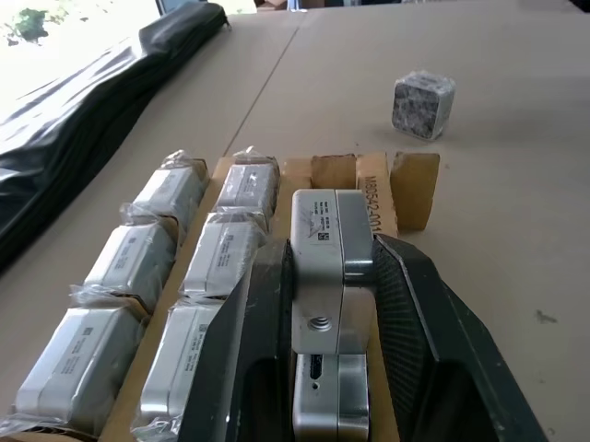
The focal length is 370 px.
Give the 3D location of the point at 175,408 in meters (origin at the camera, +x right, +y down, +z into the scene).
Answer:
(-0.034, 0.052, 0.102)

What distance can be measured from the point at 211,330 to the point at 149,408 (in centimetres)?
5.6

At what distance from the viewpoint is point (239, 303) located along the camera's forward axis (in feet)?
0.24

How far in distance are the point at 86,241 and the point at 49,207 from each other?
0.04 m

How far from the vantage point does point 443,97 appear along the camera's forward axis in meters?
0.26

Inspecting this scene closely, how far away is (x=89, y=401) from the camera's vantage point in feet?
0.37

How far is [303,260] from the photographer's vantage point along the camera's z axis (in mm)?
91

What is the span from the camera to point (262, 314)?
0.07 m

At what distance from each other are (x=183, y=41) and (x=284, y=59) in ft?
0.41

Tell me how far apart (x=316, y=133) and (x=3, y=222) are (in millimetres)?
227

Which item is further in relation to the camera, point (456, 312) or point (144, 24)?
point (144, 24)

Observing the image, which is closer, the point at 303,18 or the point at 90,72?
the point at 90,72

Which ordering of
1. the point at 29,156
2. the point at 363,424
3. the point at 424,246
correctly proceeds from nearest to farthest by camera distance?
the point at 363,424, the point at 424,246, the point at 29,156

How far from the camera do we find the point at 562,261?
0.19 meters

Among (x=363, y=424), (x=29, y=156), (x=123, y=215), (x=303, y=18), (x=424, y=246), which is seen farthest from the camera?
(x=303, y=18)

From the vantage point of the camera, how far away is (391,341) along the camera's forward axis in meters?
0.08

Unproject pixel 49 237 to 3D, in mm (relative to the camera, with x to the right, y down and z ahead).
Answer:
(-162, 9, 236)

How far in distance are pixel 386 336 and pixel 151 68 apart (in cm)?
38.5

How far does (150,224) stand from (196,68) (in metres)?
0.34

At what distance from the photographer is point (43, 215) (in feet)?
0.80

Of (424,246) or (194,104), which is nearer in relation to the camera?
(424,246)

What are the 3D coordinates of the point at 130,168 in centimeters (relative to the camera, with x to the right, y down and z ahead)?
(-13.5, -4.4, 29.4)

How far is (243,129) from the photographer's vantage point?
12.82 inches
